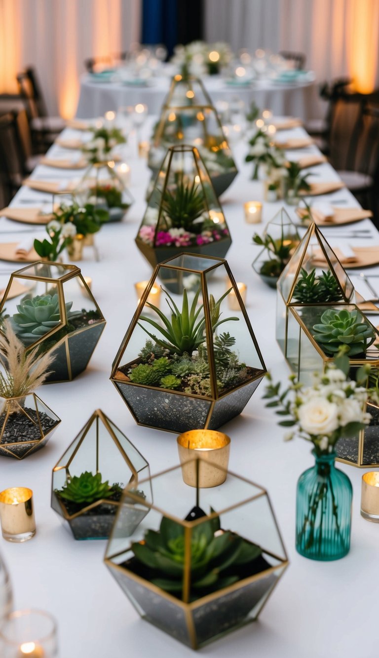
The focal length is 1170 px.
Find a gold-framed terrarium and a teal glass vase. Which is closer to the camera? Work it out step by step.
Gold-framed terrarium: at (199, 556), depth ≈ 122.8 cm
Teal glass vase: at (323, 511), depth ≈ 135.6 cm
Compare the depths: 122.8 < 135.6
Answer: gold-framed terrarium
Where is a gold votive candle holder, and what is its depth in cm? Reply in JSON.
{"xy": [207, 454], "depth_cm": 148.6}
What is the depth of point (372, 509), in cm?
144.9
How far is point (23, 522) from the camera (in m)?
1.41
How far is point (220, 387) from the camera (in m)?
1.61
